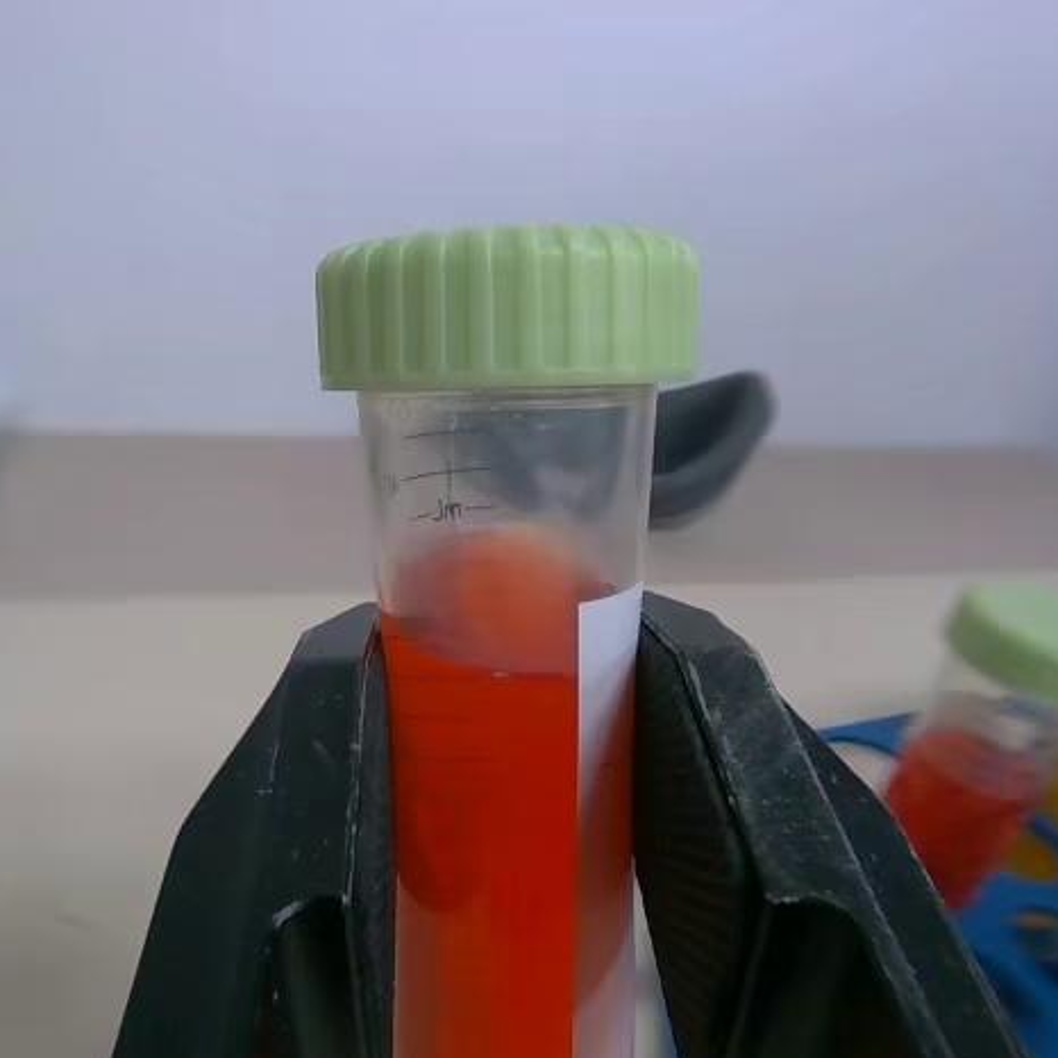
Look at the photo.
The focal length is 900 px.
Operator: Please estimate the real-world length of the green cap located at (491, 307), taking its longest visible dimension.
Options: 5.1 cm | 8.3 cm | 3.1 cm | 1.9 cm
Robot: 3.1 cm
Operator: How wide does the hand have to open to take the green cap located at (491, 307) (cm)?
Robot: 1.2 cm
